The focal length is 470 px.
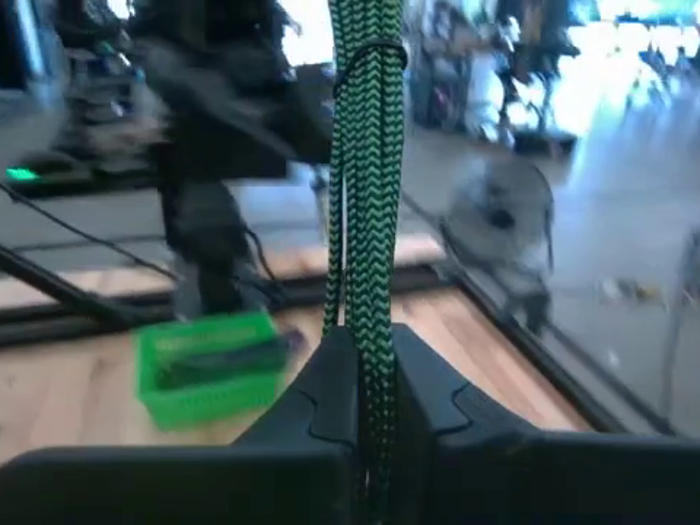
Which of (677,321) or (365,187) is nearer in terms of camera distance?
(365,187)

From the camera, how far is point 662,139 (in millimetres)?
5081

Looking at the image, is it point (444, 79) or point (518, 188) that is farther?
point (444, 79)

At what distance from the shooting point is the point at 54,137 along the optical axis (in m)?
1.031

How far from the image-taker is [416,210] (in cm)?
331.8

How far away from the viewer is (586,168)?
165.49 inches

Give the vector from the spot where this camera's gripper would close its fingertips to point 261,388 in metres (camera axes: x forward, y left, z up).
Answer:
(0.371, 0.094, -0.110)

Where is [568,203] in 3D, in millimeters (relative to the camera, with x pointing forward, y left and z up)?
(3474, -1539, 419)

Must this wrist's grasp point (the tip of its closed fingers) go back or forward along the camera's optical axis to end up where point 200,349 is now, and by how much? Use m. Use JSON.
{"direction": "forward", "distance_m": 0.431}

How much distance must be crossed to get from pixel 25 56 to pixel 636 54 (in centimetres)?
627.6

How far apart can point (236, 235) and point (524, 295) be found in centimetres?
39.6

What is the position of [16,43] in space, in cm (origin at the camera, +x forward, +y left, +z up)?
(467.2, 346.9, 228.8)

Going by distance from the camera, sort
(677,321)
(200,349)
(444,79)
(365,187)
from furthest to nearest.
(444,79)
(677,321)
(200,349)
(365,187)

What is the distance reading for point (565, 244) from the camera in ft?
9.521

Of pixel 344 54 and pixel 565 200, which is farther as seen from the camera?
pixel 565 200

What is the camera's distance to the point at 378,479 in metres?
0.091

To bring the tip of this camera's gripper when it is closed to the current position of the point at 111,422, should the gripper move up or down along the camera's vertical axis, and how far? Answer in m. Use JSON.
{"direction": "down", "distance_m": 0.148}

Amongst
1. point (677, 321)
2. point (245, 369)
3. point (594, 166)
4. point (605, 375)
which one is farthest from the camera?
point (594, 166)

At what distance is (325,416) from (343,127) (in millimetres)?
61

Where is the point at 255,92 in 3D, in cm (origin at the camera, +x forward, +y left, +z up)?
(26.6, 5.4, 9.6)

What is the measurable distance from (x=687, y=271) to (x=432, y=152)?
240.8 centimetres

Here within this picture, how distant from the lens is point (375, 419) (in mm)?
90

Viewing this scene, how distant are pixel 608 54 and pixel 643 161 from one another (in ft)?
4.452

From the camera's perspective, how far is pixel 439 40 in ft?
15.844

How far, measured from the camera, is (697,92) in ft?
15.942

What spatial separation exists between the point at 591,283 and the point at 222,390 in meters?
2.447

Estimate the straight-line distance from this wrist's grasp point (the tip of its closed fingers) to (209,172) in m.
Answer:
0.173
